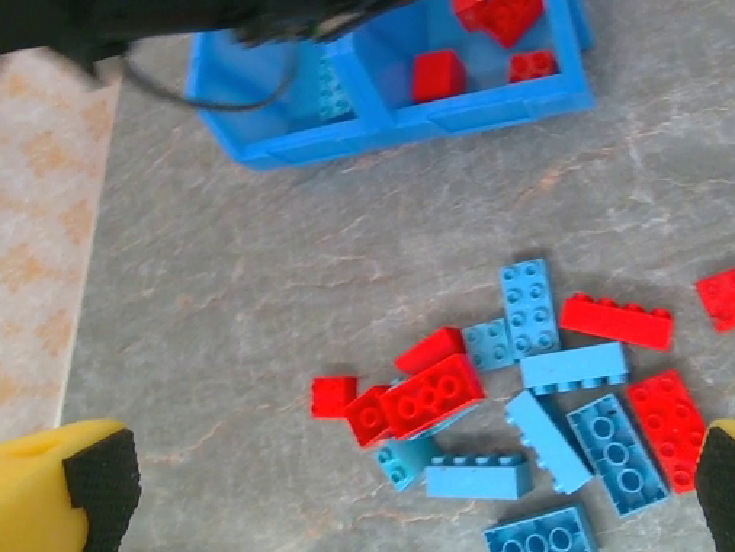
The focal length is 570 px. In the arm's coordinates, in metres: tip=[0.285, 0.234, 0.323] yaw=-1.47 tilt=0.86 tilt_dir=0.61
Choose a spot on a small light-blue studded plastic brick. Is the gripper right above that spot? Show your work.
Small light-blue studded plastic brick: at (490, 477)
Where the gripper would land: (655, 403)
Offset right in the image ≈ -0.101 m
Offset up in the image ≈ -0.045 m
Image right, in the arm's axes = (cos(yaw), sin(yaw)) = (cos(-1.47), sin(-1.47)) = (0.101, -0.995)
Image up, in the arm's axes = (-sin(yaw), cos(yaw)) = (0.995, 0.101)
Move = offset right × image right + offset up × image up = -0.101 × (0.101, -0.995) + (-0.045) × (0.995, 0.101) = (-0.055, 0.096) m
Goal = tip + move = (0.285, 0.234) + (-0.055, 0.096) = (0.230, 0.330) m
Length of the move = √((-0.055)² + 0.096²) = 0.111 m
Lined up (within 0.02 m)? 0.111 ≥ 0.02, so no
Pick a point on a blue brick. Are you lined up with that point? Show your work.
Blue brick: at (603, 429)
Where the gripper would land: (655, 403)
Offset right in the image ≈ -0.032 m
Offset up in the image ≈ -0.015 m
Image right, in the arm's axes = (cos(yaw), sin(yaw)) = (cos(-1.47), sin(-1.47)) = (0.101, -0.995)
Image up, in the arm's axes = (-sin(yaw), cos(yaw)) = (0.995, 0.101)
Move = offset right × image right + offset up × image up = -0.032 × (0.101, -0.995) + (-0.015) × (0.995, 0.101) = (-0.018, 0.030) m
Goal = tip + move = (0.285, 0.234) + (-0.018, 0.030) = (0.267, 0.264) m
Length of the move = √((-0.018)² + 0.030²) = 0.035 m
Lined up (within 0.02 m)? 0.035 ≥ 0.02, so no
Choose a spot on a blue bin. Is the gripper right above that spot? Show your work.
Blue bin: at (371, 63)
Where the gripper would land: (655, 403)
Offset right in the image ≈ -0.153 m
Offset up in the image ≈ 0.233 m
Image right, in the arm's axes = (cos(yaw), sin(yaw)) = (cos(-1.47), sin(-1.47)) = (0.101, -0.995)
Image up, in the arm's axes = (-sin(yaw), cos(yaw)) = (0.995, 0.101)
Move = offset right × image right + offset up × image up = -0.153 × (0.101, -0.995) + 0.233 × (0.995, 0.101) = (0.216, 0.176) m
Goal = tip + move = (0.285, 0.234) + (0.216, 0.176) = (0.501, 0.410) m
Length of the move = √(0.216² + 0.176²) = 0.279 m
Lined up (within 0.02 m)? 0.279 ≥ 0.02, so no
